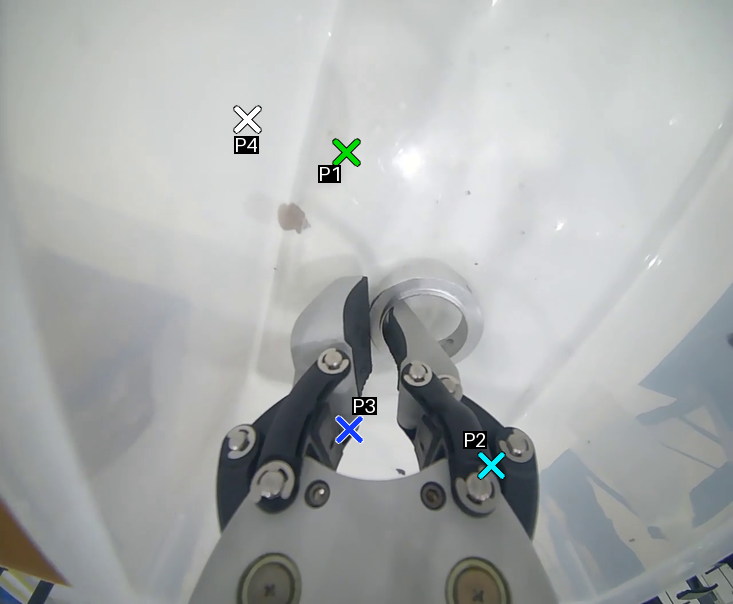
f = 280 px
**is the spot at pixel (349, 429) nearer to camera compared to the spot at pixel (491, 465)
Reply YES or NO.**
NO.

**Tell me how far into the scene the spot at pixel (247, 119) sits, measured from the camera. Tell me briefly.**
About 9.5 cm from the camera.

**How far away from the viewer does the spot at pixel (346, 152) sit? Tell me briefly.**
Approximately 11.3 cm.

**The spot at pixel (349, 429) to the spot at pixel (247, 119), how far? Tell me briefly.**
roughly 11.7 cm

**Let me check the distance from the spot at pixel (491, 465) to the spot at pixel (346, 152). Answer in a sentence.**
I get 11.9 cm.

